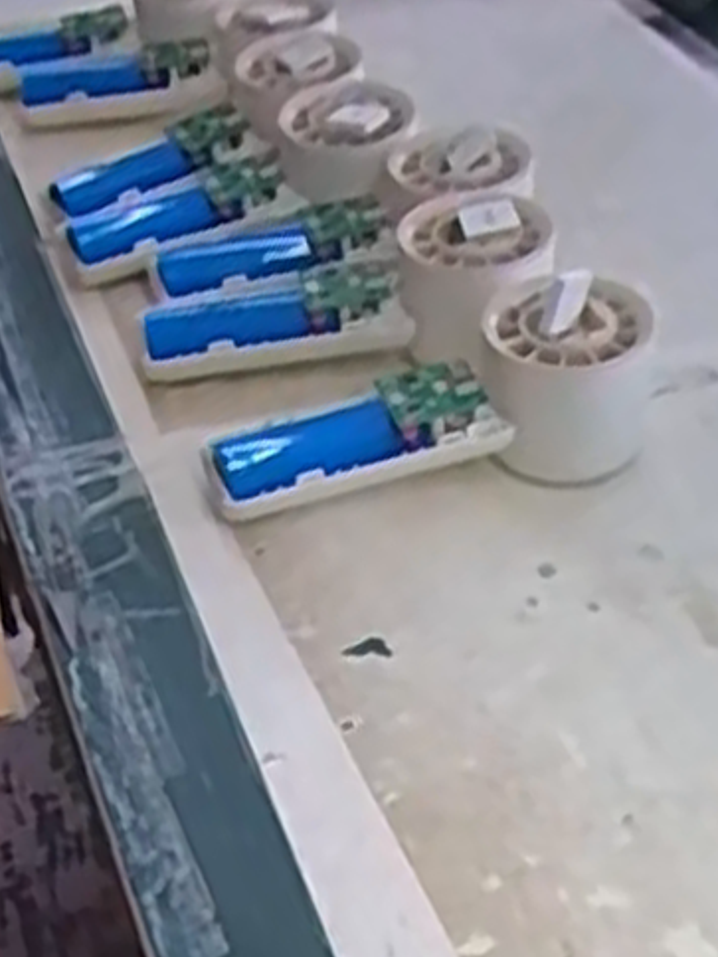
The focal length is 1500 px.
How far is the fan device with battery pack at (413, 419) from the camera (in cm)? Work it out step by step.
Endpoints: (209, 441), (647, 393)
True span ~ 15.1 cm
Apparent span = sqrt((647 - 209)**2 + (441 - 393)**2) = 441 px
Depth = focal length * true span / apparent span = 1500 * 15.1 / 441 = 51.4 cm
